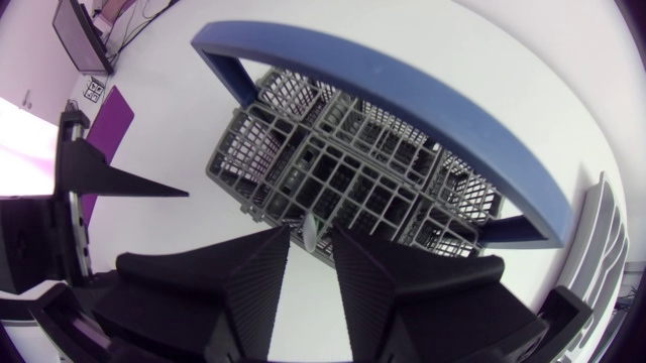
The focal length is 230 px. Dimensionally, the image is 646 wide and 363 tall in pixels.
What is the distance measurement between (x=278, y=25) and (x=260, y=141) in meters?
0.107

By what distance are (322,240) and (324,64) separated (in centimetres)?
11.8

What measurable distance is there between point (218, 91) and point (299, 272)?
0.307 metres

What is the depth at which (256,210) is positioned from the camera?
162 millimetres

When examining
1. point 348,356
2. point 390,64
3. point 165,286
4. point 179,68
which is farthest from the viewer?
point 179,68

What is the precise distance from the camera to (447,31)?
29.7cm

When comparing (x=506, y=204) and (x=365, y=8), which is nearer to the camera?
(x=506, y=204)

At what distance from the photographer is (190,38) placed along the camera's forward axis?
0.409m

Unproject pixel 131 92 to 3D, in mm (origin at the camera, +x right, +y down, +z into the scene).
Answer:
(-456, -195, 416)

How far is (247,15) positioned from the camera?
0.385 metres

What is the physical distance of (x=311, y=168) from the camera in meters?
0.161

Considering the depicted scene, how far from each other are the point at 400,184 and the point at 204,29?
0.153m

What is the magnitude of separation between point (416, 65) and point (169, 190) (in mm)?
342

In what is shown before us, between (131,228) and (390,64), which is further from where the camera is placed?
(131,228)

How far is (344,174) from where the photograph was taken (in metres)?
0.164

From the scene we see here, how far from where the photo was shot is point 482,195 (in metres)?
0.135

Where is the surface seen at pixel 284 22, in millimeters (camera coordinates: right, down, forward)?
(-55, -272, 358)

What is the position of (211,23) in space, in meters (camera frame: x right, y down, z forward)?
(-0.055, -0.079, 0.096)

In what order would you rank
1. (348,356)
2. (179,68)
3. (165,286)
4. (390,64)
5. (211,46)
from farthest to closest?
(179,68), (348,356), (211,46), (390,64), (165,286)

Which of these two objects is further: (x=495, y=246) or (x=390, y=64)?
(x=495, y=246)

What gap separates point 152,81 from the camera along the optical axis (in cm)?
40.1

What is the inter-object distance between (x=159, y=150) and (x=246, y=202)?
11.70 inches

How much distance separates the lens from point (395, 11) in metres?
0.323
